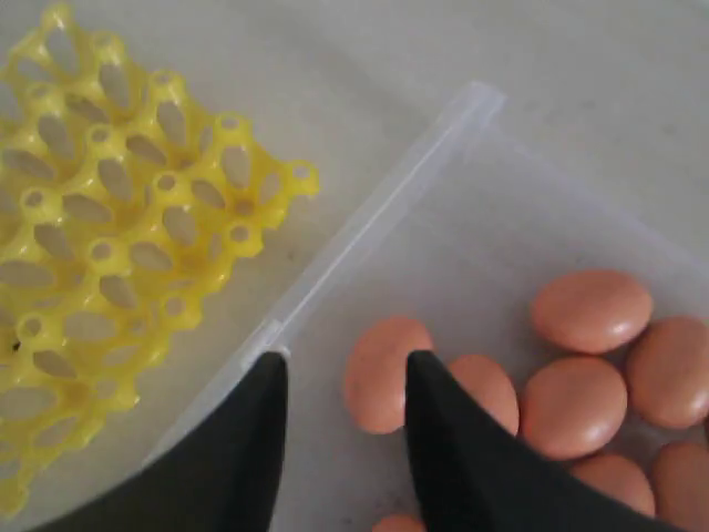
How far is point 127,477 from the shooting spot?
29.2 centimetres

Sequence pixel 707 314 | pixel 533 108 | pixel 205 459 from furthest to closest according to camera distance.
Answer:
pixel 533 108
pixel 707 314
pixel 205 459

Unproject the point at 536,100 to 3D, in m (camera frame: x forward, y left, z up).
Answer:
(0.361, -0.121, 0.094)

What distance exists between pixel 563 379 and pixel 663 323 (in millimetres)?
59

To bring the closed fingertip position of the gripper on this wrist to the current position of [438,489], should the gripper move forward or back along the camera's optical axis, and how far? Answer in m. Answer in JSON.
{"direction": "back", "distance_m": 0.027}

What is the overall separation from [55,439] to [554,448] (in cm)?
25.2

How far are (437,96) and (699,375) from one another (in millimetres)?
219

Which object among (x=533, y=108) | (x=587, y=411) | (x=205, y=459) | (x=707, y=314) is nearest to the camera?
(x=205, y=459)

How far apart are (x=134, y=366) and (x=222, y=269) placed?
0.211 feet

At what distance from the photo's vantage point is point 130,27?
0.389 meters

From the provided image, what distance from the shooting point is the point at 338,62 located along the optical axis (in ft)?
1.232

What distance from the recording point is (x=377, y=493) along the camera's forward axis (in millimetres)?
283

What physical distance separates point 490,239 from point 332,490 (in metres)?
0.165

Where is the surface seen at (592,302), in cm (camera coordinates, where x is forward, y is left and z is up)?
(27.3, -11.9, -2.9)

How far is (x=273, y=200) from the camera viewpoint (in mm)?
311

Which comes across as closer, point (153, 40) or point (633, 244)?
point (633, 244)

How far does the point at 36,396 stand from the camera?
302 mm

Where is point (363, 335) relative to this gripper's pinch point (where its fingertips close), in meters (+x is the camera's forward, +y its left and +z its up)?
(0.163, -0.006, -0.016)

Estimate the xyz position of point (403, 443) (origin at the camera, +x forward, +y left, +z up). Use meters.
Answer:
(0.290, -0.027, -0.106)

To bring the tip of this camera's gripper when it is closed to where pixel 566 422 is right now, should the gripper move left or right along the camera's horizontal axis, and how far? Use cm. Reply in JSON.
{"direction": "right", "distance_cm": 10.0}

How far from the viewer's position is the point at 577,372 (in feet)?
0.865

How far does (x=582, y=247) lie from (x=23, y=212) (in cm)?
31.1

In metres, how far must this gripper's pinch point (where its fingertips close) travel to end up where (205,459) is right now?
0.048

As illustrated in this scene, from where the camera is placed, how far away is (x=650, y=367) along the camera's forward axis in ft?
0.871

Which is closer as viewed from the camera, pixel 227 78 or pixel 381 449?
pixel 381 449

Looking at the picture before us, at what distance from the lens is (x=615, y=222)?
1.079ft

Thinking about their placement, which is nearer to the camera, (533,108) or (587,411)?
(587,411)
